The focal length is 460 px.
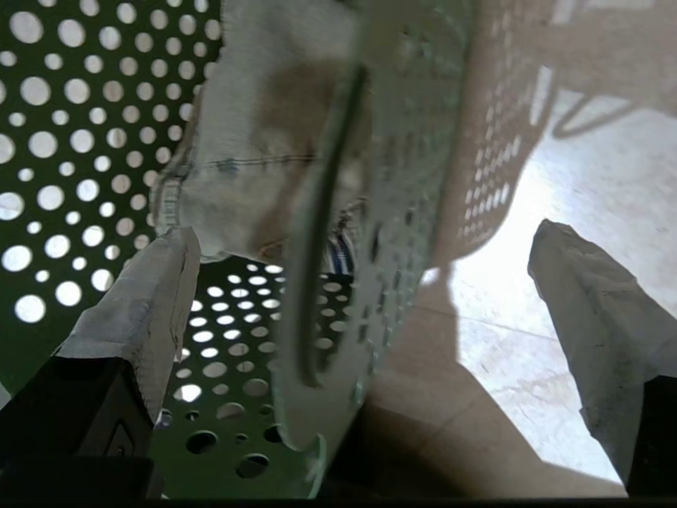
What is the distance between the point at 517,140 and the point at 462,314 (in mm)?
187

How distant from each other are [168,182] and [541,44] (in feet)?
1.072

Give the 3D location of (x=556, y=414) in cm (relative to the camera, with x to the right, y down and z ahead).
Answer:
(22.3, 16.5, 46.6)

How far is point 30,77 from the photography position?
1.052 ft

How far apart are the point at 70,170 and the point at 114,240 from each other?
71 millimetres

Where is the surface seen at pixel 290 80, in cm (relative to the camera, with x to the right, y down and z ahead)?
(-4.1, -14.8, 38.6)

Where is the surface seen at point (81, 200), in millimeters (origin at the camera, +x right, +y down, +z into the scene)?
(-214, -44, 372)

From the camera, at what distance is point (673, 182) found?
0.357m

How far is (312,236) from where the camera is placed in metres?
0.120

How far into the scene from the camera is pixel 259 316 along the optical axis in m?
0.408

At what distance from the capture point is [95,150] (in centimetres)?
37.2

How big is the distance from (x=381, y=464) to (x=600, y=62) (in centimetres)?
50.0

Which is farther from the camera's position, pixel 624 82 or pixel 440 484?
pixel 440 484

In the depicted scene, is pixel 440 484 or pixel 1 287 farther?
pixel 440 484

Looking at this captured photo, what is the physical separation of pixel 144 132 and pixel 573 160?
37.7 cm

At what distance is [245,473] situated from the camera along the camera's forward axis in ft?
0.921

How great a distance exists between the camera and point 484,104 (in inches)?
16.20

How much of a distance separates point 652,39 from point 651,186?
0.362ft

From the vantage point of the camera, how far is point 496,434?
1.674 ft

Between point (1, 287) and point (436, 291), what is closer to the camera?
point (1, 287)

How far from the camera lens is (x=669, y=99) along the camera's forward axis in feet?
1.115
